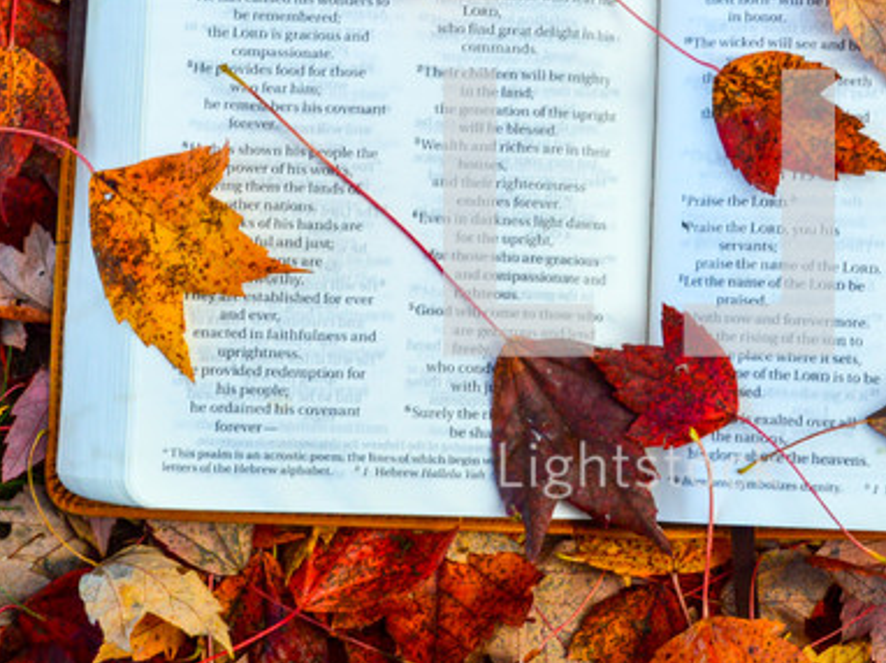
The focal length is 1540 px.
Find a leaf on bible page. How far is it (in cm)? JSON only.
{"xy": [170, 244], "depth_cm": 39.5}
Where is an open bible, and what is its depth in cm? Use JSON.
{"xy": [620, 107], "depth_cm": 40.3}
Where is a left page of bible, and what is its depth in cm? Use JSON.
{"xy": [365, 84], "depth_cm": 40.5}
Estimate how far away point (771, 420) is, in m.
0.397
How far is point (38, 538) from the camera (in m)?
0.410
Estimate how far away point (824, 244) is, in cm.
40.0
